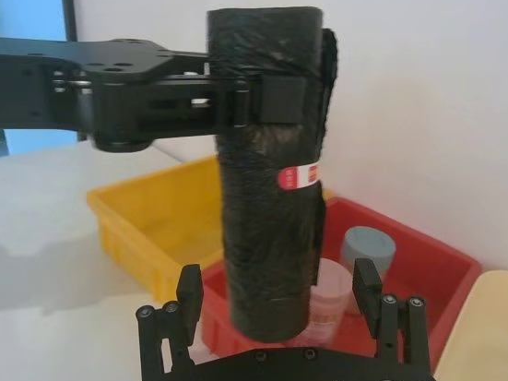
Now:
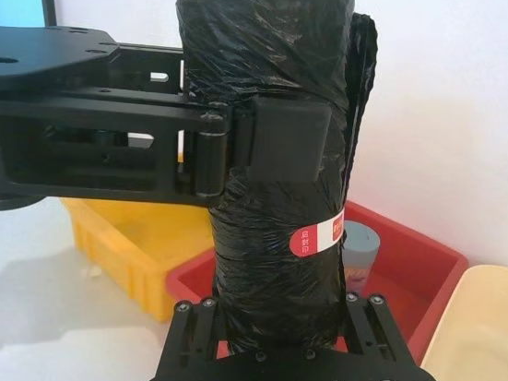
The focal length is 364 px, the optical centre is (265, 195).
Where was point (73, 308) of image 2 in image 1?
[100, 310]
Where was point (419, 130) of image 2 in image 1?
[433, 138]
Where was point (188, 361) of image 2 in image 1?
on the gripper
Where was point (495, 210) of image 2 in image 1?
out of view
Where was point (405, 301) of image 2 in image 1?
hidden
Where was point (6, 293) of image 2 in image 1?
[38, 295]
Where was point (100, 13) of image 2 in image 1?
[119, 23]
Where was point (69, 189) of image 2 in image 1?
moved
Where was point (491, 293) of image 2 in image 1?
[505, 298]
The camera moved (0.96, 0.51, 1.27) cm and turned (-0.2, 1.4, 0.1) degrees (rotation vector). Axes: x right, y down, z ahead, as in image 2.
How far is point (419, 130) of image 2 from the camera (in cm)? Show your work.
In image 1: (433, 138)
Lens distortion: small
Without the rotation = (433, 138) rotated by (0.2, -1.4, -0.1) degrees = (422, 137)
Parallax in y = 137 - 130 = 7 px, too small to triangulate
Depth by eye ≈ 36.3 cm
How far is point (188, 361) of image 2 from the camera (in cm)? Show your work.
In image 1: it moves with the camera, so can't triangulate
Depth by eye ≈ 12.2 cm
